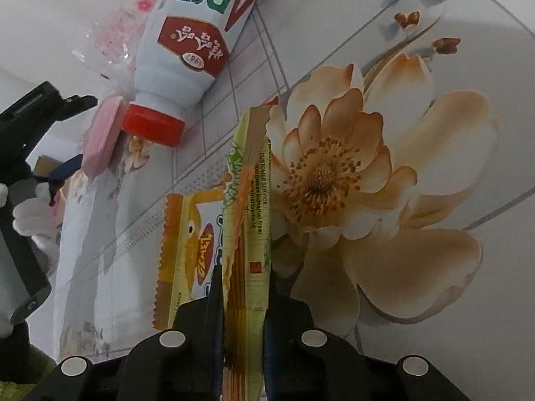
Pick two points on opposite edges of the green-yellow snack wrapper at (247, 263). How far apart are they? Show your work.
Real span: about 1.6 cm
Opposite edges: (221, 263), (270, 264)
Span in pixels = sqrt((270 - 221)^2 + (264 - 263)^2) = 49 px
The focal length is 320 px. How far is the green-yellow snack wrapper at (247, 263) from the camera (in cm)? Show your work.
Distance = focal length * real span / span in pixels = 320 * 1.6 / 49 = 10.4 cm
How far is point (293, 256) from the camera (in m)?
0.129
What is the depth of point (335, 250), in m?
0.115
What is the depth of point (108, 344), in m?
0.237
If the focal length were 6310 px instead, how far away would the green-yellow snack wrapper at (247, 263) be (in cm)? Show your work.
Distance = focal length * real span / span in pixels = 6310 * 1.6 / 49 = 206.0 cm
